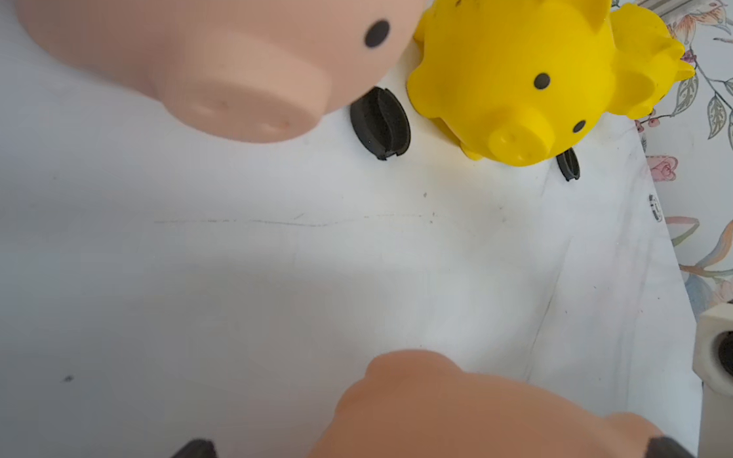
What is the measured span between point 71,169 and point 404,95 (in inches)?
6.23

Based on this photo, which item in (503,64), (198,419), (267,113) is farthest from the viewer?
(503,64)

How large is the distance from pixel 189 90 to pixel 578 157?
1.352 feet

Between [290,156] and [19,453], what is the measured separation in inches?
4.30

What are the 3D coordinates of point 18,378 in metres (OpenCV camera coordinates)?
(-0.076, 0.031, 0.111)

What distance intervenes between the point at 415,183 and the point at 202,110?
0.136 m

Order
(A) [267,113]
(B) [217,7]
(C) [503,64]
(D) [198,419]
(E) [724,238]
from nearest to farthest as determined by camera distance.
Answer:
(B) [217,7] < (A) [267,113] < (D) [198,419] < (C) [503,64] < (E) [724,238]

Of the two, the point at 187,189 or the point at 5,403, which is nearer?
the point at 5,403

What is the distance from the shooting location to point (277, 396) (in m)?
0.149

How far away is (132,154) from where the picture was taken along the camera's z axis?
14.0 cm

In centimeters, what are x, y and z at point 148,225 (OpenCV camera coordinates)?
(-6.1, -0.1, 13.7)

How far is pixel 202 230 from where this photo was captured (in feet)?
0.484

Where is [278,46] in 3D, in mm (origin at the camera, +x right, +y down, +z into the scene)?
(-18, -37, 97)

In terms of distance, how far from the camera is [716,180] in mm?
639

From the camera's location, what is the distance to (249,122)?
11.2 centimetres

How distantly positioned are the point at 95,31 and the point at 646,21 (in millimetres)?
518

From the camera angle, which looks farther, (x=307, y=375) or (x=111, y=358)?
(x=307, y=375)

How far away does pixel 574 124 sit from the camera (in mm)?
206

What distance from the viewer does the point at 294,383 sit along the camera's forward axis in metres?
0.154

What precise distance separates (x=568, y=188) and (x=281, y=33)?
1.139 feet

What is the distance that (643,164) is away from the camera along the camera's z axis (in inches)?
24.48

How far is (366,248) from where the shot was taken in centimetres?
19.2

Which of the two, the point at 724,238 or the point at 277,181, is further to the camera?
the point at 724,238
